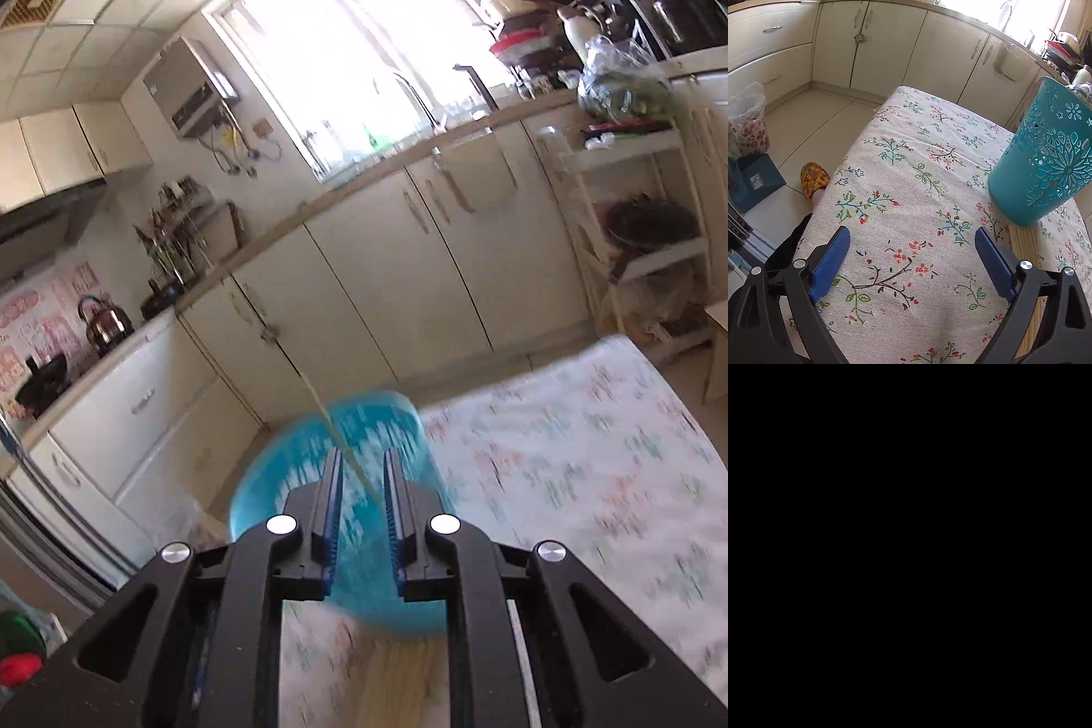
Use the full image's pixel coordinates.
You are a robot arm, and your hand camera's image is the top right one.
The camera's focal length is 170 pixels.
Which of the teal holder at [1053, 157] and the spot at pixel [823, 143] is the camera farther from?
The spot at pixel [823, 143].
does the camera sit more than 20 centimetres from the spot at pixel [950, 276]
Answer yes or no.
No.
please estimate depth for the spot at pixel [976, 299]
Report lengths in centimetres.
11.2 centimetres.
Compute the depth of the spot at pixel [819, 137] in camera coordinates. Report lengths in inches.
30.6 inches.
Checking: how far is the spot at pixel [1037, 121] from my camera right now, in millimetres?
130 millimetres.
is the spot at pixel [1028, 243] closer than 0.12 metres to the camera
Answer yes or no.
No.
